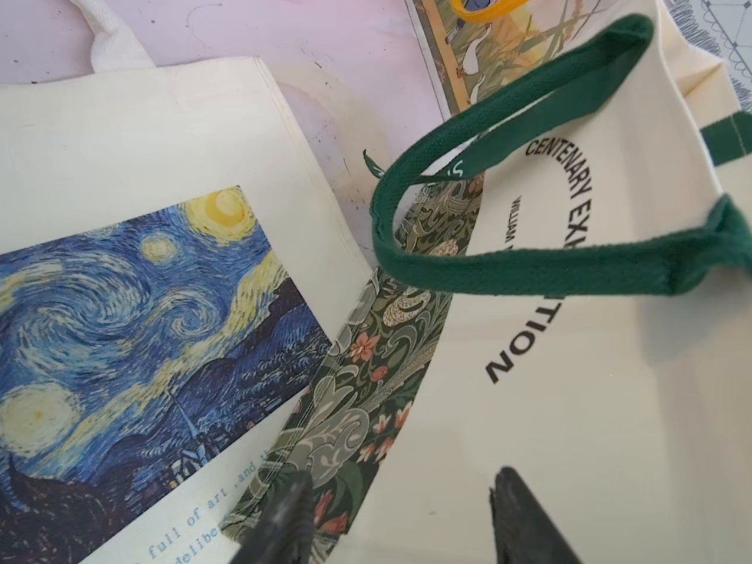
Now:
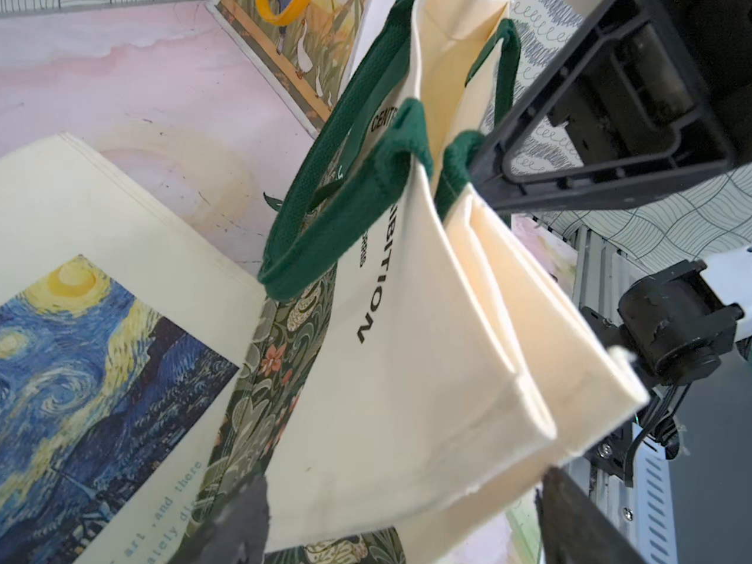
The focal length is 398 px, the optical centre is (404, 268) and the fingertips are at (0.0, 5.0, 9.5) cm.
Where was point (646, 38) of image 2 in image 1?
out of view
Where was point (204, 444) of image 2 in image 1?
[288, 412]
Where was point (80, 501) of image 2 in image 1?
[184, 435]
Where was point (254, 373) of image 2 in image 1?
[343, 355]
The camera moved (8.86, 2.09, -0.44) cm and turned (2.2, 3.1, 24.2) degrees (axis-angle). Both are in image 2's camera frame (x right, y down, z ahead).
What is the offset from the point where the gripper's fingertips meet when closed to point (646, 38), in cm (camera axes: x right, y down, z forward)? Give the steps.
Match in image 1: out of view, so can't triangulate
Depth by eye ≈ 12.5 cm
Right of the camera ≈ 7.6 cm
Down from the camera ≈ -6.8 cm
Offset = (right, down, depth) - fingertips = (7.6, -6.8, 12.5) - (0.0, 5.0, 9.5) = (7.6, -11.8, 3.0) cm
Between the fingers? no
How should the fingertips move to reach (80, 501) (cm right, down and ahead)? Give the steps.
Match in image 1: (184, 435)
Lens distortion: small
Without the rotation = (184, 435) rotated by (-2.2, -3.1, -24.2) degrees = (247, 542)
Parallax in x = 247 - 80 = 167 px
Pixels from centre = 247 - 404 = -157 px
Depth = (focal length · move right - pixels from centre · move ahead) / parallax = (398 · 8.86 - (-157) · (-0.44)) / 167 = (3526.28 - 69.08) / 167 = 3457.2 / 167 = 20.7 cm
Right of the camera ≈ -16.9 cm
Down from the camera ≈ 11.4 cm
Offset = (right, down, depth) - fingertips = (-16.9, 11.4, 20.7) - (0.0, 5.0, 9.5) = (-16.9, 6.4, 11.2) cm
Between the fingers? no
